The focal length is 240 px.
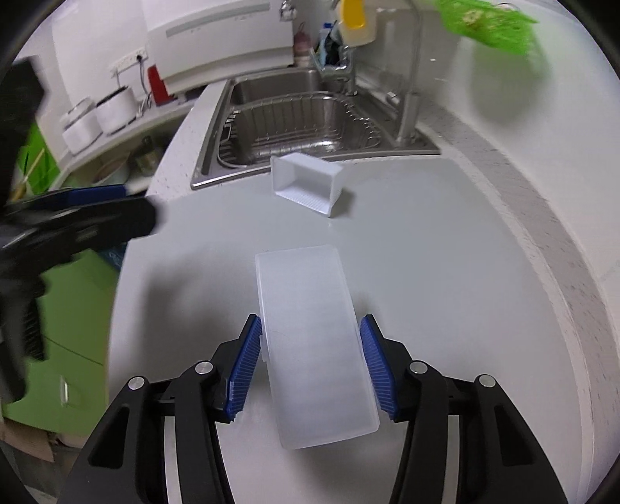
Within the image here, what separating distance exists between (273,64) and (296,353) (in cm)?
104.2

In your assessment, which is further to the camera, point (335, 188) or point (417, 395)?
point (335, 188)

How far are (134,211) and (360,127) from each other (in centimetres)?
45.8

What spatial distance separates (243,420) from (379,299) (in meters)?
0.151

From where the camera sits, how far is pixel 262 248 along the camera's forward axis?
9.31 inches

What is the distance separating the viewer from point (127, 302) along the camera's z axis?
0.206m

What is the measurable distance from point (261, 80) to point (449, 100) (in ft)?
2.361

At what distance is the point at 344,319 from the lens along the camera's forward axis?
0.124 m

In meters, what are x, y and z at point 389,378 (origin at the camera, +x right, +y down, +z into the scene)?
(0.027, 0.043, 0.071)

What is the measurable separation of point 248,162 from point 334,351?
536mm

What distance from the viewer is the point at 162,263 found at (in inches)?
9.20

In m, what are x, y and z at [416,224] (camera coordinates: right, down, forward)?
(0.118, -0.031, 0.247)

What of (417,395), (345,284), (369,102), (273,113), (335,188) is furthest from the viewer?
(273,113)

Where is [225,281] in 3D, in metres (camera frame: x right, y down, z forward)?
(-0.080, 0.027, 0.217)

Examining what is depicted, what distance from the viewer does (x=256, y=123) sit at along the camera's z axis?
0.551m

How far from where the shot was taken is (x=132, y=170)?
114.3 cm

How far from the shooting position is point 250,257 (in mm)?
231

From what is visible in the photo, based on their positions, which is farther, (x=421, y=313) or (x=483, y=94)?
(x=483, y=94)

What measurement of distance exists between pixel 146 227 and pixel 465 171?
1.332 feet

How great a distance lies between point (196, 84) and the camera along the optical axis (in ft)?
2.419

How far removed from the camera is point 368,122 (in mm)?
415

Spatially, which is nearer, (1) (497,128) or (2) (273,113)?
(1) (497,128)

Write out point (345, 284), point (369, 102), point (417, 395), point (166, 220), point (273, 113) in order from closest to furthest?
point (417, 395), point (345, 284), point (166, 220), point (369, 102), point (273, 113)
